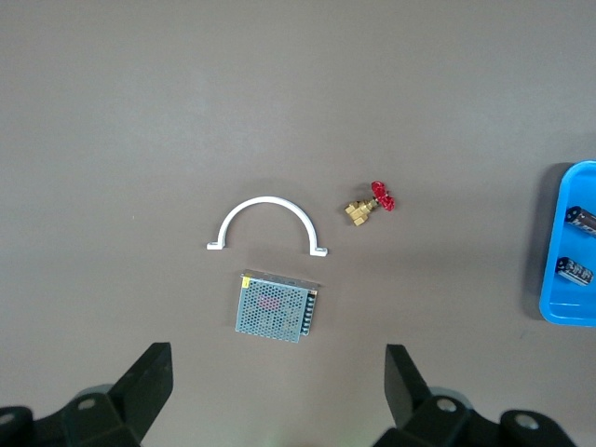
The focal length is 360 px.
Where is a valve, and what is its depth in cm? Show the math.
Location: (358, 209)
Opposite edges: (350, 217), (387, 193)
Apparent size = √((387 − 350)² + (217 − 193)²) = 44 px
Physical size ≈ 6.8 cm
Distance = focal length × physical size / apparent size = 360 × 6.8 / 44 = 55.6 cm
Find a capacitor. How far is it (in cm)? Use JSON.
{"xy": [572, 270], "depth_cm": 56.1}
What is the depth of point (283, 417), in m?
0.676
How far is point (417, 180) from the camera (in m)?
0.582
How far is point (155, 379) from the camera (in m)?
0.134
